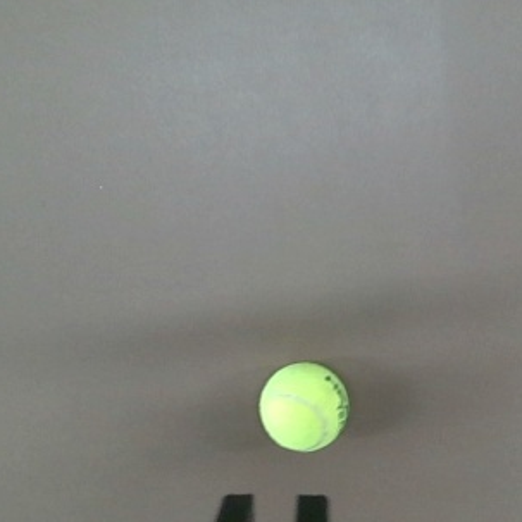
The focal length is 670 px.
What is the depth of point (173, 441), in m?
0.551
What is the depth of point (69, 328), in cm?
53.1
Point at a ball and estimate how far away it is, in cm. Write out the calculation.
Pixel: (305, 409)
Edges: (304, 362), (304, 452)
Apparent size = 452 - 362 = 90 px
Real size ~ 6.6 cm
Distance from the camera = focal length * real size / apparent size = 670 * 6.6 / 90 = 49.1 cm
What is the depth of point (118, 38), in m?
0.487
